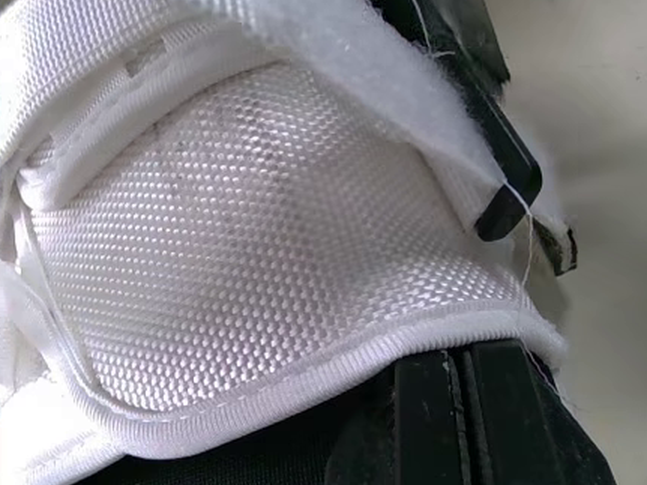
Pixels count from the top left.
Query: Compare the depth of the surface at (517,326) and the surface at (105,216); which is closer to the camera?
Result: The surface at (517,326)
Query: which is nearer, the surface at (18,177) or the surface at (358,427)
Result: The surface at (358,427)
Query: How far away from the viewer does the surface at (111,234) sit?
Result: ~102 mm
